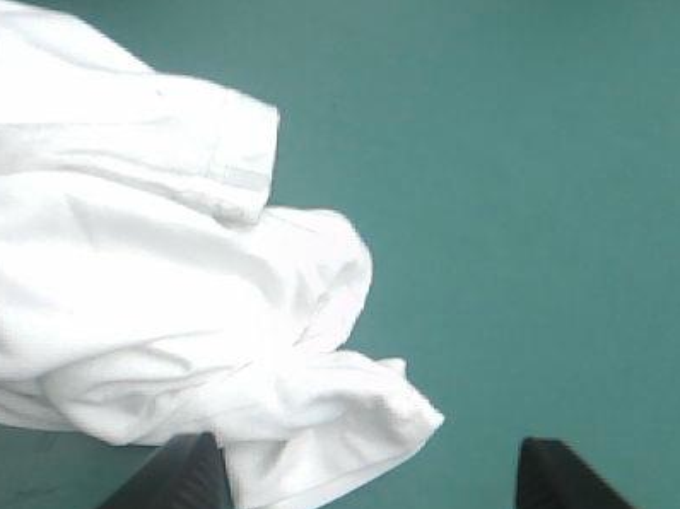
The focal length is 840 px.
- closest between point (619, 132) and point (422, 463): Point (422, 463).
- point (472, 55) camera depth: 408 mm.
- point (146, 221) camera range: 350 mm.
